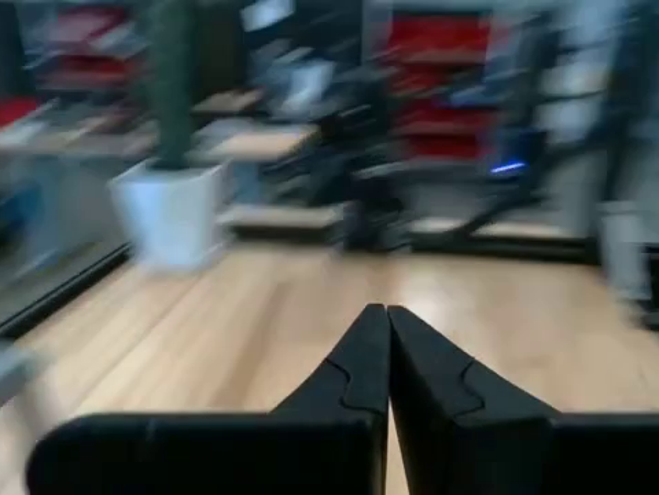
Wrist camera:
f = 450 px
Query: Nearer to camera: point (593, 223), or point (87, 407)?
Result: Point (87, 407).
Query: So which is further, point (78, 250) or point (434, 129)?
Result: Point (434, 129).
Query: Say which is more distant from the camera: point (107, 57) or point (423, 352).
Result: Point (107, 57).
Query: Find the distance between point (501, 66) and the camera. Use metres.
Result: 3.53 m.
